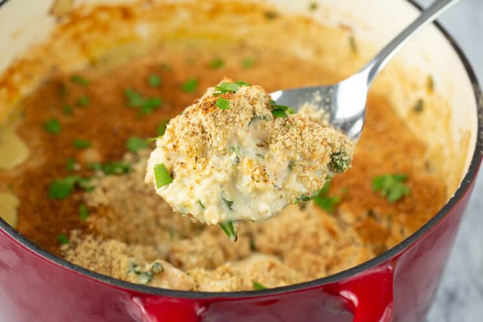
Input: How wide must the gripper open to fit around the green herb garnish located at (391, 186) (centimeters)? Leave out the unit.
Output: 1.9
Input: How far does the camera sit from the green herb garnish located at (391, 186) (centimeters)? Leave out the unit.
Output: 50.9
